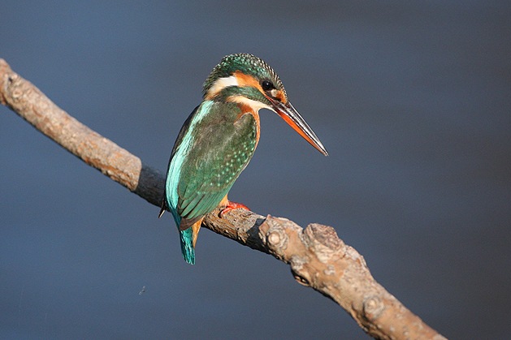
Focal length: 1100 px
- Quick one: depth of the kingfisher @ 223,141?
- About 22.7 in.
